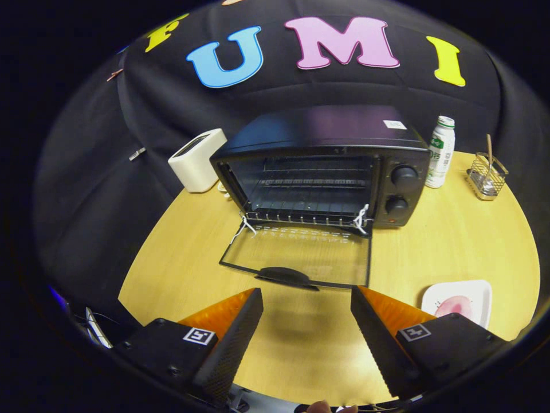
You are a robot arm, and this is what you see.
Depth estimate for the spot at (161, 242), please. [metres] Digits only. 0.514
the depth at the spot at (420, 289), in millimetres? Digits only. 202
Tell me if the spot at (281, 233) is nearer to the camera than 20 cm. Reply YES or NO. NO
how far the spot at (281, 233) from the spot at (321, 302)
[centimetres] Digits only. 17.9
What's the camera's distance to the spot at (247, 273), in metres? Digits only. 0.341
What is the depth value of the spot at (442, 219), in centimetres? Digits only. 26.9
